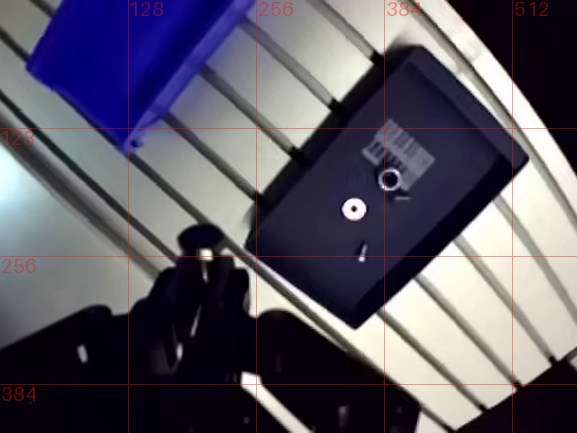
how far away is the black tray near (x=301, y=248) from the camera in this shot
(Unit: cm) Approx. 38.4 centimetres.
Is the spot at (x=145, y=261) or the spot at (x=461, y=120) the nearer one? The spot at (x=461, y=120).
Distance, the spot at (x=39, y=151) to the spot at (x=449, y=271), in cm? Approx. 40.5 centimetres.
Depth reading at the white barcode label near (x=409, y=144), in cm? Approx. 34.1 centimetres.
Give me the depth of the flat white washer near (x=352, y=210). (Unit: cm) Approx. 36.7 centimetres.
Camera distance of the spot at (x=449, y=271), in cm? Approx. 38.8 centimetres.
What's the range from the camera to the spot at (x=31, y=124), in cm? Approx. 36.8 centimetres.
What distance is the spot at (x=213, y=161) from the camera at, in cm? Approx. 37.2 centimetres.
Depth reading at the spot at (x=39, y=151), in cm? Approx. 37.3 centimetres.
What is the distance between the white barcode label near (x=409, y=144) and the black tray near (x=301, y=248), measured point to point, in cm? Approx. 12.8 centimetres.
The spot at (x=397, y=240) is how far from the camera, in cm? Approx. 37.4 centimetres.
